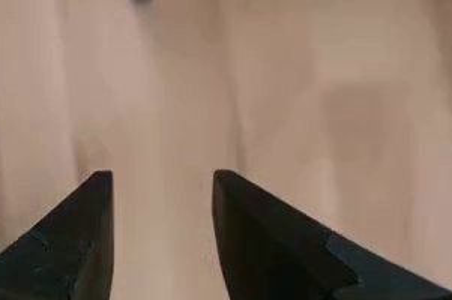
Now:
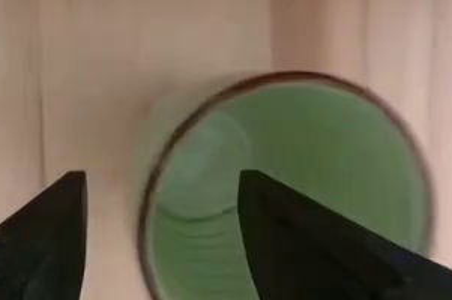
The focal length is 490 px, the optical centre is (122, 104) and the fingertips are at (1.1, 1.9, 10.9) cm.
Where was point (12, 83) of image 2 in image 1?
[209, 83]
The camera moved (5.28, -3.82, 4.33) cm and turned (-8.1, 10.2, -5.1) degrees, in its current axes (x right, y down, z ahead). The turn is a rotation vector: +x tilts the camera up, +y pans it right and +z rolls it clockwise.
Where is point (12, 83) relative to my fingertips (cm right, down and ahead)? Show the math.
Same point in image 1: (209, 83)
Lens distortion: small
Without the rotation = (209, 83) rotated by (8.1, -10.2, 5.1) degrees = (126, 18)
Disparity in x = 126 - 12 = 114 px
Pixels from centre = 126 - 122 = 4 px
Depth = (focal length · move right - pixels from centre · move ahead) / disparity = (490 · 5.28 - 4 · 4.33) / 114 = (2587.2 - 17.32) / 114 = 2569.88 / 114 = 22.5 cm
Right of the camera = (x - centre x) · depth / focal length = (12 - 122) · 22.5 / 490 = -5.1 cm
Down from the camera = (y - centre y) · depth / focal length = (83 - 104) · 22.5 / 490 = -1.0 cm
Offset = (right, down, depth) - fingertips = (-5.1, -1.0, 22.5) - (1.1, 1.9, 10.9) = (-6.2, -2.9, 11.6) cm
Between the fingers? no
